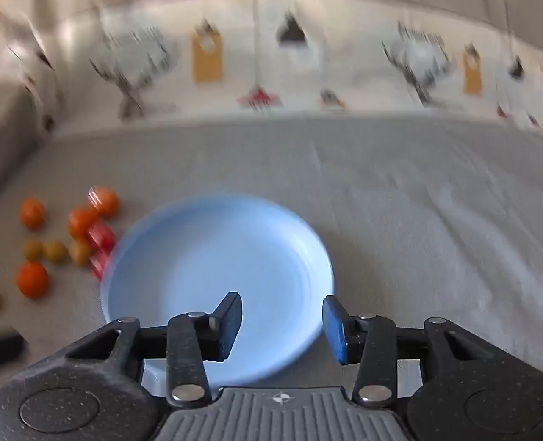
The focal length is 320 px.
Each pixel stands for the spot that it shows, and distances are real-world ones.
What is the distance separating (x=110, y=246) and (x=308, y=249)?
212 mm

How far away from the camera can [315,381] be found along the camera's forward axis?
21.5 centimetres

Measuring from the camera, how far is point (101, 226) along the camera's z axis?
0.326 m

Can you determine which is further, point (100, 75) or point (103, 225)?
point (100, 75)

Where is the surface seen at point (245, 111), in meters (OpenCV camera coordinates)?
(-0.049, -0.201, 0.564)

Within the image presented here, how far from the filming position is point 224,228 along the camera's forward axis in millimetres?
306

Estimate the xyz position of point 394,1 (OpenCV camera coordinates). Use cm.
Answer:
(25.0, -45.7, 50.3)

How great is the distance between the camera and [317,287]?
25.6cm

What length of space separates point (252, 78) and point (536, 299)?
580 millimetres

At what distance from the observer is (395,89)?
0.592 m

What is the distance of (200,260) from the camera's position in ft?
0.972

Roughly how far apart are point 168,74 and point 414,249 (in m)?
0.531

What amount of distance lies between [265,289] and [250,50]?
0.470 metres

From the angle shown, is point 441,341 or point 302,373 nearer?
point 441,341

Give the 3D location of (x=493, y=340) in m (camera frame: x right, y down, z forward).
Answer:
(0.200, 0.108, 0.220)

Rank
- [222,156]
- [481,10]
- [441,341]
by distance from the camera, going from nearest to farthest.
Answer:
[441,341] < [222,156] < [481,10]

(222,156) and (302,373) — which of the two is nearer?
(302,373)

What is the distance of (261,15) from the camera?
20.17 inches

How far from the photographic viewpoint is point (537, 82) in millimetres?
574

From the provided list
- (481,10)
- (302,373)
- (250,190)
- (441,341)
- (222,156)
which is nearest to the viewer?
(441,341)

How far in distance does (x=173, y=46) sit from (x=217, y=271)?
0.472 m

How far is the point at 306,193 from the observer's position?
387mm

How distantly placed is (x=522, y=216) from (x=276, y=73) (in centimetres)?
49.4
